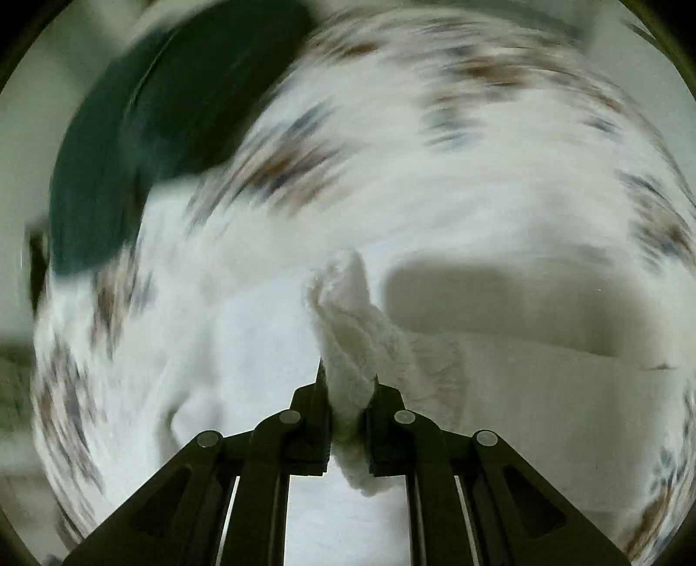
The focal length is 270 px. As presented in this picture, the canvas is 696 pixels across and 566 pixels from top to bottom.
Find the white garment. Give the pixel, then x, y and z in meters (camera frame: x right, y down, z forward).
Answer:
(348, 322), at (0.001, 0.010, 0.097)

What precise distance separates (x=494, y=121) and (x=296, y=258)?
7.97 inches

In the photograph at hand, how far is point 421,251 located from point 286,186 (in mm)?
112

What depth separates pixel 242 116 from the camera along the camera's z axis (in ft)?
0.787

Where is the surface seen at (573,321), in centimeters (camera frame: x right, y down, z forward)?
(13.2, 1.5, 11.4)

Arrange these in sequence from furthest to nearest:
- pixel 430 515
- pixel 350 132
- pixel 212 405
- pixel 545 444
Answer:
pixel 350 132, pixel 212 405, pixel 545 444, pixel 430 515

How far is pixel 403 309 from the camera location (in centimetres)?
13.9

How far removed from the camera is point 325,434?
0.237 feet

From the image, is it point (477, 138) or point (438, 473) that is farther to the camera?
point (477, 138)

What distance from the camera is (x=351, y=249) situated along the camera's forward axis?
158 millimetres

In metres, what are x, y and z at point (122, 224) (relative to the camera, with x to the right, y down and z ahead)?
(-0.279, -0.090, 0.240)

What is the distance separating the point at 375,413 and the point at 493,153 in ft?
0.635

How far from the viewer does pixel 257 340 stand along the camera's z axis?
0.489 ft

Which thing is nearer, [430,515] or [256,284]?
[430,515]

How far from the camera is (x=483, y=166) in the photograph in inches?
6.22

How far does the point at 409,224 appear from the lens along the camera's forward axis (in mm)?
155

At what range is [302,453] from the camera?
0.064 metres

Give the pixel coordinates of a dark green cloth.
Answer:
[152,130]

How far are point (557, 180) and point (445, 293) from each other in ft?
0.449
